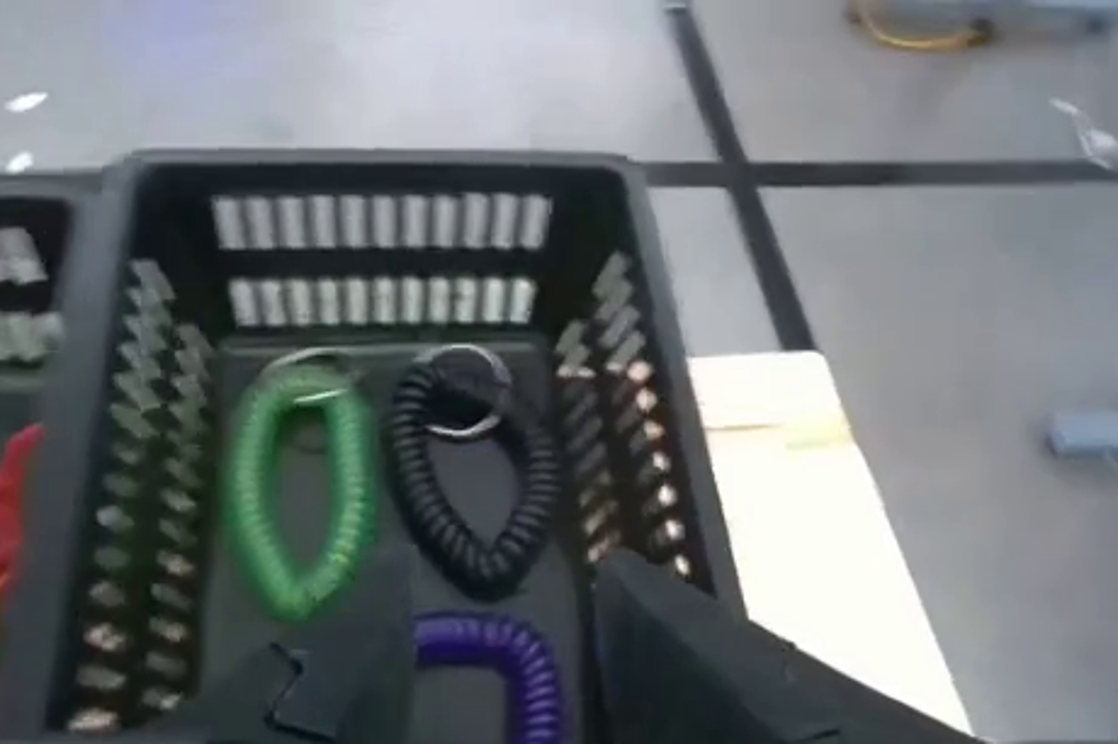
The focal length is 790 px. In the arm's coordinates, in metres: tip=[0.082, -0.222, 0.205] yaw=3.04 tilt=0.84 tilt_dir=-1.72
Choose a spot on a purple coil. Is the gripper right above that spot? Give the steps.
Purple coil: pixel (460, 640)
Going straight down, the gripper lands at: (480, 668)
Error right in the image ≈ -0.004 m
Error up in the image ≈ 0.005 m
Image right, in the arm's axes = (cos(yaw), sin(yaw)) = (cos(3.04), sin(3.04)) = (-0.995, 0.101)
Image up, in the arm's axes = (-sin(yaw), cos(yaw)) = (-0.101, -0.995)
Move = error right × image right + error up × image up = -0.004 × (-0.995, 0.101) + 0.005 × (-0.101, -0.995) = (0.003, -0.005) m
New position = tip + move = (0.082, -0.222) + (0.003, -0.005) = (0.085, -0.227) m
Distance to move = √(0.003² + (-0.005)²) = 0.006 m
Lined up (within 0.02 m)? 0.006 < 0.02, so yes
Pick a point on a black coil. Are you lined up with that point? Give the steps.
Black coil: pixel (443, 392)
Going straight down, the gripper lands at: (480, 668)
Error right in the image ≈ -0.008 m
Error up in the image ≈ 0.066 m
Image right, in the arm's axes = (cos(yaw), sin(yaw)) = (cos(3.04), sin(3.04)) = (-0.995, 0.101)
Image up, in the arm's axes = (-sin(yaw), cos(yaw)) = (-0.101, -0.995)
Move = error right × image right + error up × image up = -0.008 × (-0.995, 0.101) + 0.066 × (-0.101, -0.995) = (0.001, -0.066) m
New position = tip + move = (0.082, -0.222) + (0.001, -0.066) = (0.083, -0.288) m
Distance to move = √(0.001² + (-0.066)²) = 0.066 m
Lined up (within 0.02 m)? 0.066 ≥ 0.02, so no
